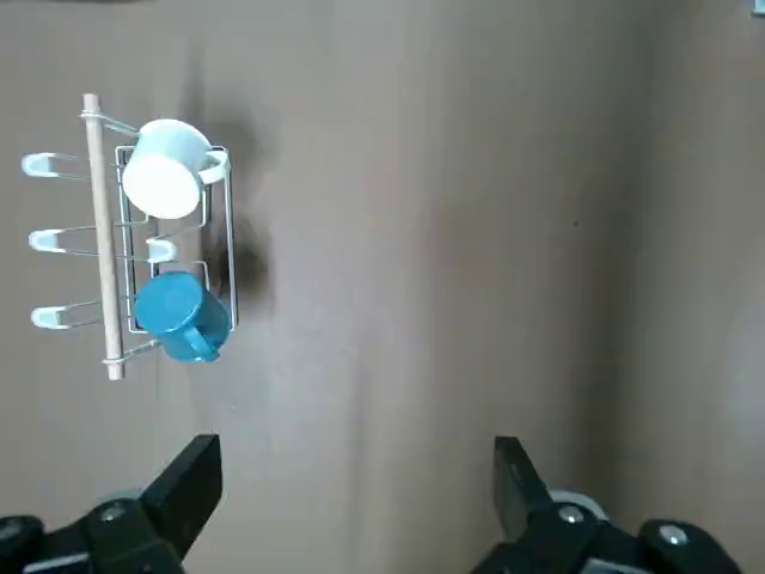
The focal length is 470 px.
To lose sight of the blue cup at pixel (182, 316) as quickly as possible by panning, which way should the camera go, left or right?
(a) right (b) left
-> a
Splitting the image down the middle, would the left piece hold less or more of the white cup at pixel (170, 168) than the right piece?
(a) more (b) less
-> a
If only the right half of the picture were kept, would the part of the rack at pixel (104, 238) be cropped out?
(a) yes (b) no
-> a
